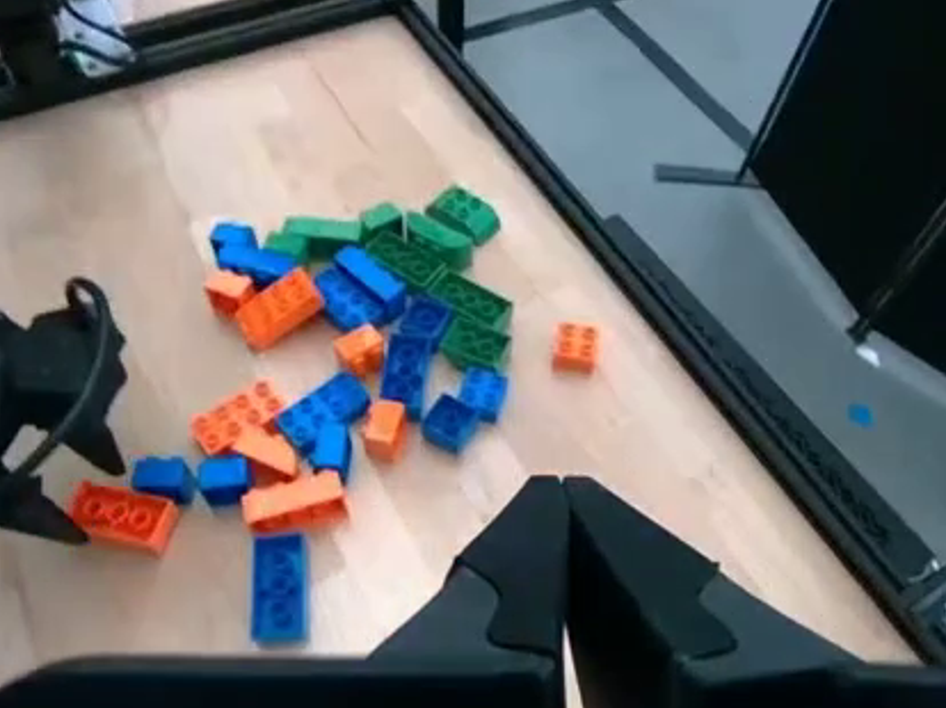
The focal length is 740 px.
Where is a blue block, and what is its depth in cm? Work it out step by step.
Pixel: (161, 471)
Edge pixels: (133, 467), (192, 484)
Apparent span = √((192 - 133)² + (484 - 467)²) = 61 px
True span ≈ 4.2 cm
Distance from the camera = focal length × true span / apparent span = 740 × 4.2 / 61 = 51.0 cm
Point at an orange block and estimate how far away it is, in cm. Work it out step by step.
Pixel: (124, 517)
Edge pixels: (72, 504), (172, 529)
Apparent span = √((172 - 72)² + (529 - 504)²) = 103 px
True span ≈ 7.0 cm
Distance from the camera = focal length × true span / apparent span = 740 × 7.0 / 103 = 50.3 cm
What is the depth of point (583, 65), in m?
2.270
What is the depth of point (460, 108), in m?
0.755
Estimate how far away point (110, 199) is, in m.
0.661
